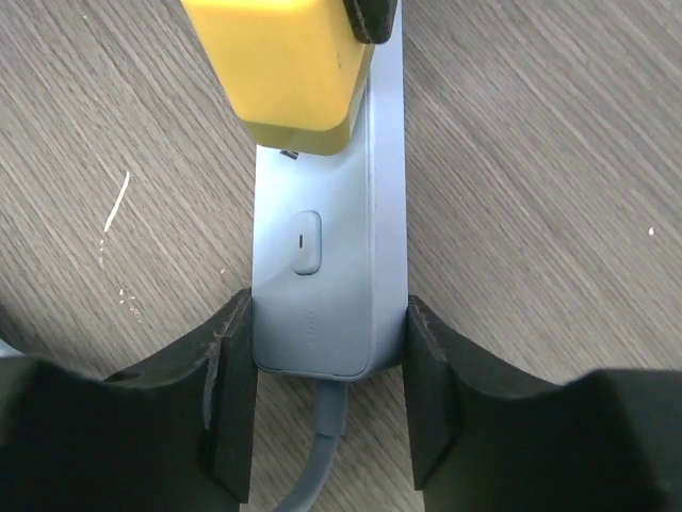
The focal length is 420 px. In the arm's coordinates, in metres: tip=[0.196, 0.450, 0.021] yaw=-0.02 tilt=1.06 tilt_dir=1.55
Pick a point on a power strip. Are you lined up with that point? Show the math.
Power strip: at (330, 218)
Going straight down, the gripper lands at: (334, 305)
Gap right in the picture ~ -0.001 m
Gap up in the picture ~ 0.024 m
Picture right, in the arm's axes = (cos(yaw), sin(yaw)) = (cos(-0.02), sin(-0.02)) = (1.000, -0.020)
Picture up, in the arm's axes = (-sin(yaw), cos(yaw)) = (0.020, 1.000)
Move = gap right * picture right + gap up * picture up = -0.001 * (1.000, -0.020) + 0.024 * (0.020, 1.000) = (-0.001, 0.024) m
New position = tip + move = (0.196, 0.450) + (-0.001, 0.024) = (0.195, 0.474) m
Distance to move = sqrt((-0.001)**2 + 0.024**2) = 0.024 m
Lined up (within 0.02 m)? 0.024 >= 0.02, so no
